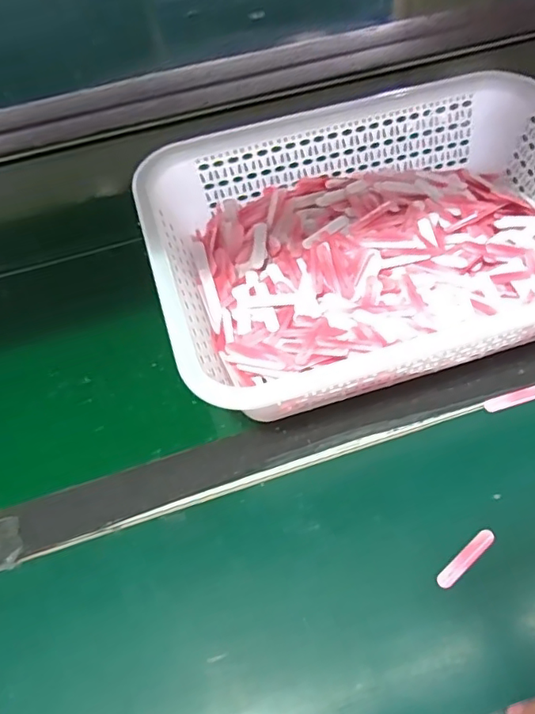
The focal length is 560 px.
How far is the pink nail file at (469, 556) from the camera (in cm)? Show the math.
Endpoints: (492, 531), (439, 586)
Real size ~ 5.1 cm
Size in the image = sqrt((492 - 439)**2 + (586 - 531)**2) = 76 px
Distance from the camera = focal length * real size / size in the image = 560 * 5.1 / 76 = 37.6 cm
